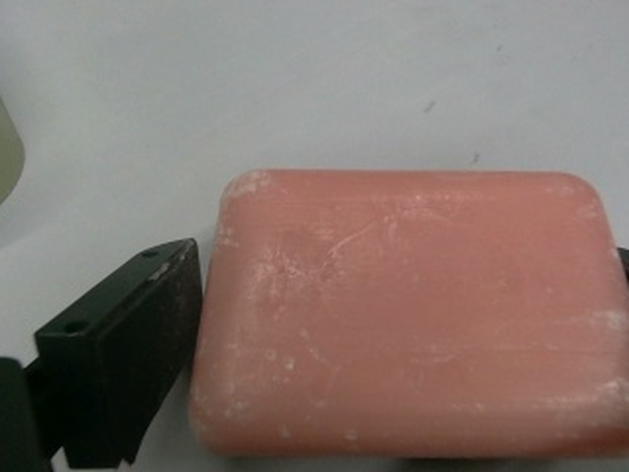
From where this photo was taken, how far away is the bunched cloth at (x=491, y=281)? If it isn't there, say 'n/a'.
n/a
Point to a pink soap bar, then give the depth in inches. If it isn't there, say 'n/a'.
(x=421, y=315), 2.6 inches
Between the point at (x=311, y=282) and the point at (x=181, y=311), what's the distance?
Approximately 1.1 inches.
